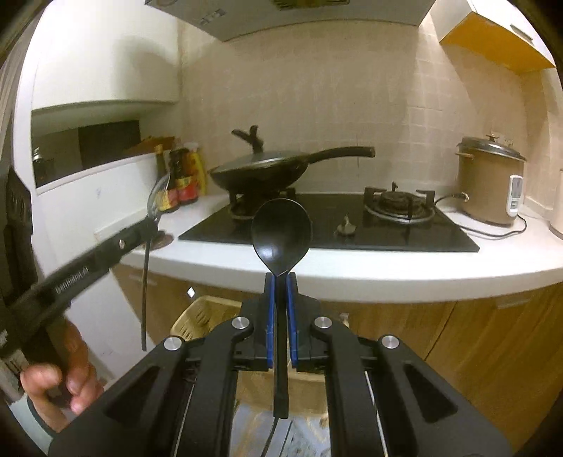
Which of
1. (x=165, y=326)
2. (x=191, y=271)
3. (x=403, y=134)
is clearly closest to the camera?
(x=191, y=271)

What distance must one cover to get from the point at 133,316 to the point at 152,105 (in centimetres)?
95.8

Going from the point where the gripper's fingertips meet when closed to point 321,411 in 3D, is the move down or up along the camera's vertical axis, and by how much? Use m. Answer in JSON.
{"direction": "down", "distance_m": 0.194}

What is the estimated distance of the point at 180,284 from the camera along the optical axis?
48.1cm

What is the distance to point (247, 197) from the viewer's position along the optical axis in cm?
65.5

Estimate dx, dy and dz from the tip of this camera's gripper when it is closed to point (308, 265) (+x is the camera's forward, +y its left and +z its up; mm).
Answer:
(243, -48, -28)

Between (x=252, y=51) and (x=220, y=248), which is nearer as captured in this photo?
(x=220, y=248)

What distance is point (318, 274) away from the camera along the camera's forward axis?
34.6 cm

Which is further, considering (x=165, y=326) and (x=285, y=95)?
(x=285, y=95)

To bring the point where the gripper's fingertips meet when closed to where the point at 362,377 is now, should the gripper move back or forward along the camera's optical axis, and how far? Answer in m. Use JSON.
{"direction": "back", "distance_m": 0.077}

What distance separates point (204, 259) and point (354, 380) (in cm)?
41.3

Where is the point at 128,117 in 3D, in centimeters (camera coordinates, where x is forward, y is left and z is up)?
(84.7, 82.3, 60.2)

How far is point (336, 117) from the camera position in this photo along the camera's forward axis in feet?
2.475

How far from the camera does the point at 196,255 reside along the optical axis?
0.444m

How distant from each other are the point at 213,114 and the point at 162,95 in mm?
280

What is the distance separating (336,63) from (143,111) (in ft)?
3.135

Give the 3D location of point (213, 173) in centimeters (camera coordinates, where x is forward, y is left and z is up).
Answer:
(57.0, 18.6, 15.4)

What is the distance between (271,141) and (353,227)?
591 millimetres

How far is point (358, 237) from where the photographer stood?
0.442 metres

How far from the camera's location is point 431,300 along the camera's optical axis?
0.978 feet

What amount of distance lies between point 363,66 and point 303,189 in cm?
59.7

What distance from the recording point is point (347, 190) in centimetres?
85.8

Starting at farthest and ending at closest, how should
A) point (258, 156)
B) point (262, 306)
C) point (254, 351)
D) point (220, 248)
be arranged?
point (258, 156)
point (220, 248)
point (262, 306)
point (254, 351)

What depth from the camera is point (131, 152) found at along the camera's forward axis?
32.33 inches

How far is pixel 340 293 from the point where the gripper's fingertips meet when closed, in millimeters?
245

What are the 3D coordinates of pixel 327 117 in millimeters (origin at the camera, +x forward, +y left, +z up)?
(765, -185, 440)

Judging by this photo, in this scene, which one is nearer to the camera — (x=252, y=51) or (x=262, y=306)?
(x=262, y=306)
